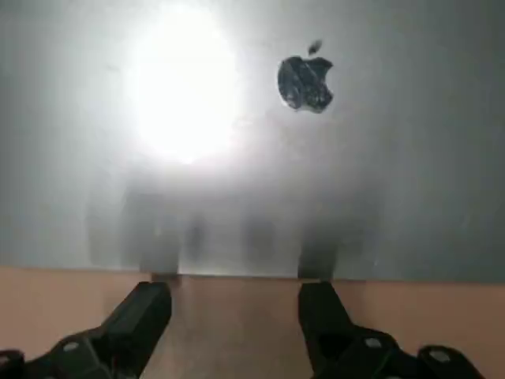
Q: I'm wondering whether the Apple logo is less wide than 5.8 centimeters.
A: yes
